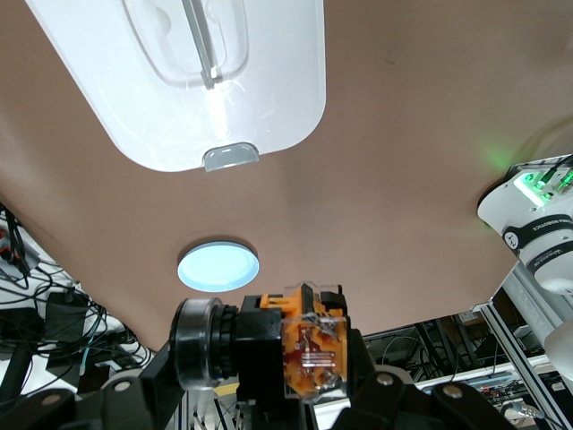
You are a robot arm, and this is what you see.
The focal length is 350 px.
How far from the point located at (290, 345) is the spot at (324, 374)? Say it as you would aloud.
Seventeen millimetres.
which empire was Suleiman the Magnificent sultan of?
the Ottoman Empire
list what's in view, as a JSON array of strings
["brown tabletop", "white plastic tray or lid", "light blue round disc", "clear and orange boxy part", "black gripper hardware", "white robot arm with green light", "black cables", "metal frame"]
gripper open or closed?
Can't tell from this view.
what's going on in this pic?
A wrist camera view of a brown tabletop with a white plastic piece and a light blue disc on it, black hardware and a clear-and-orange part up close, and a white robot arm off to the right.
